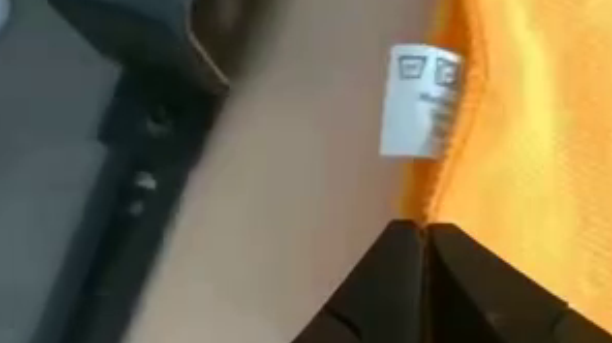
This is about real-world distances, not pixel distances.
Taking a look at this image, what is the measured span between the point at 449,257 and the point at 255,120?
0.264 feet

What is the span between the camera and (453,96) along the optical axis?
0.11 meters

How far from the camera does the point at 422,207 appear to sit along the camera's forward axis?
118 mm

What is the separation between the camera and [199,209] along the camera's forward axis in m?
0.16

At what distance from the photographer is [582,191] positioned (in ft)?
0.48

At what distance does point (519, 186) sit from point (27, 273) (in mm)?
110

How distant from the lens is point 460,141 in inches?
4.98

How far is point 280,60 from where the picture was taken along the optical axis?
162mm

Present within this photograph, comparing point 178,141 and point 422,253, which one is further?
point 178,141

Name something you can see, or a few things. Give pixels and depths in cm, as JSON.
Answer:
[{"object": "white care label", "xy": [420, 100], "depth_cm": 11.3}]

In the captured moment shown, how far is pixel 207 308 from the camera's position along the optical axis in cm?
15.5

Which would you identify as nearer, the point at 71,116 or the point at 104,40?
the point at 104,40

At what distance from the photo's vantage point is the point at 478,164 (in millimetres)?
142

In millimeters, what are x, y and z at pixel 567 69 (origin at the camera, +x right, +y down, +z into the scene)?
(60, -24, 149)

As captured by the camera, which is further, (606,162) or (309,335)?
(606,162)

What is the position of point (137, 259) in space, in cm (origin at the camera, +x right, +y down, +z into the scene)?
(-3.7, 1.9, 15.7)

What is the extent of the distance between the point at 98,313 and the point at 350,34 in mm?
86

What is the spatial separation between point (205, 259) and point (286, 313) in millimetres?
22
